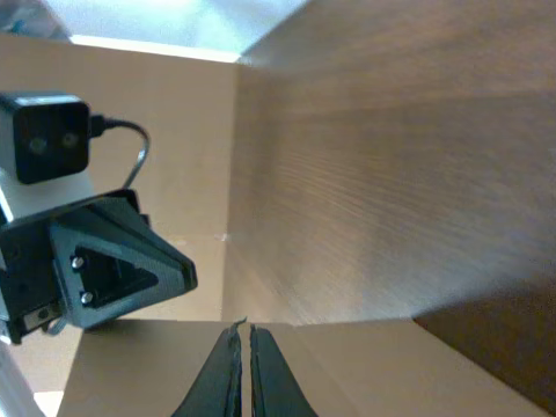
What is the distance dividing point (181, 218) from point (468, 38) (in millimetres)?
743

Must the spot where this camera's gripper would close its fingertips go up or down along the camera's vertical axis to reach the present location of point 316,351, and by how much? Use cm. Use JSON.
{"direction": "down", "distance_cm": 5.3}

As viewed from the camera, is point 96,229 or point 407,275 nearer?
point 96,229

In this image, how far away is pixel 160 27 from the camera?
2.164 feet

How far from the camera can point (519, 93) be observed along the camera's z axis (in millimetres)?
219

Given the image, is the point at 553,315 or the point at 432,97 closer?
the point at 553,315

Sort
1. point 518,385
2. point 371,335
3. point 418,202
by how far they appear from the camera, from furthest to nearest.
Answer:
1. point 418,202
2. point 371,335
3. point 518,385

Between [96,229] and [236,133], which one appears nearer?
[96,229]

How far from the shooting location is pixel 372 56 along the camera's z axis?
1.159 feet

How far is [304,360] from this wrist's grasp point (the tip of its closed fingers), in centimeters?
14.0

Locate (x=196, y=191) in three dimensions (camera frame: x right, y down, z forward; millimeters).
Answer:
(-198, -40, 893)

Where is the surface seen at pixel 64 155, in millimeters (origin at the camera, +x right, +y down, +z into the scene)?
(-119, -29, 199)

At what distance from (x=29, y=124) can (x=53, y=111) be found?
1.4 cm

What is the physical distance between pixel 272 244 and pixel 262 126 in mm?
212

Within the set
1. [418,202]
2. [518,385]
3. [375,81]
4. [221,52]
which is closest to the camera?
[518,385]

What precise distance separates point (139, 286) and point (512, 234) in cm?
20.9

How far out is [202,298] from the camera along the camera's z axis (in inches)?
36.25

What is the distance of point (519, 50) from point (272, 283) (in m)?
0.448

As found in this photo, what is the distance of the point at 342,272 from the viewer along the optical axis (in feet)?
1.293

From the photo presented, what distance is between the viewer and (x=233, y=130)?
0.861 m

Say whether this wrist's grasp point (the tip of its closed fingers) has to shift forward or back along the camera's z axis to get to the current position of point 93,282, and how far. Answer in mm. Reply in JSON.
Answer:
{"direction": "forward", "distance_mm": 108}

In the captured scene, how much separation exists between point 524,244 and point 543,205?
0.024 metres

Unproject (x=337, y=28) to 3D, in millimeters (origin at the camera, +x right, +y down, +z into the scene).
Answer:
(64, -196, 413)

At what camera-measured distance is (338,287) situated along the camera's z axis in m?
0.401

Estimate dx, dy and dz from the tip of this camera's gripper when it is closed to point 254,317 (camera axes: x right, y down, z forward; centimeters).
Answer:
(-3.6, 16.4, 58.7)

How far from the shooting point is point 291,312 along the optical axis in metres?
0.518

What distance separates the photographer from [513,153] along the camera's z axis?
0.222m
